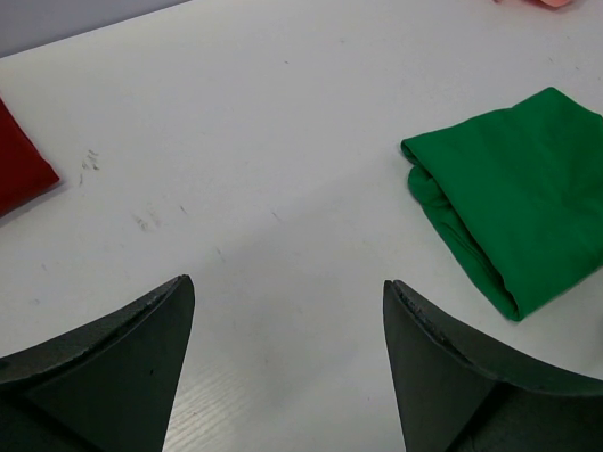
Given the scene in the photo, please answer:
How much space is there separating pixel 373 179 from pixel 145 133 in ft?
0.77

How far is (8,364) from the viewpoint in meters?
0.08

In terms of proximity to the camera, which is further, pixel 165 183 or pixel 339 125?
pixel 339 125

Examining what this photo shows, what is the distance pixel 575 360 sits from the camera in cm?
39.0

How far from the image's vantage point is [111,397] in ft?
0.29

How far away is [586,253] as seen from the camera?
0.40 metres

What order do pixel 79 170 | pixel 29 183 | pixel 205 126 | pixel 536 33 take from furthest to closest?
1. pixel 536 33
2. pixel 205 126
3. pixel 79 170
4. pixel 29 183

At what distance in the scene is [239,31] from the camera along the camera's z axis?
53.8 cm

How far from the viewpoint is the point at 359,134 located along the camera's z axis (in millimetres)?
483

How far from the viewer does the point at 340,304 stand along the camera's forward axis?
390 millimetres

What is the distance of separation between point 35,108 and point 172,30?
17.8cm

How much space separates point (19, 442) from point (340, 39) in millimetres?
562

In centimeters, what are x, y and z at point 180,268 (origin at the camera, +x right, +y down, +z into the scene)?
(-10.5, 3.7, 38.9)

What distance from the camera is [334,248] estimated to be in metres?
0.41

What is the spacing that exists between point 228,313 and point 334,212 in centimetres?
14.1

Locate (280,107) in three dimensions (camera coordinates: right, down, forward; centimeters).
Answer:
(-2.2, -12.9, 48.8)

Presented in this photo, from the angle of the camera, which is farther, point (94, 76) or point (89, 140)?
point (94, 76)

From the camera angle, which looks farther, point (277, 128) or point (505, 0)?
point (505, 0)

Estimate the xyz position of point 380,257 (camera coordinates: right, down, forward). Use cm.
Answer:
(7.3, 3.0, 41.6)

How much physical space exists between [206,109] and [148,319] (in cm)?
39.9

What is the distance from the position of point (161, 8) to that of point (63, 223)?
0.30 meters

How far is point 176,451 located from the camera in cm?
32.2

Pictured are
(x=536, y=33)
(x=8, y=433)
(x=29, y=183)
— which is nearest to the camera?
(x=8, y=433)
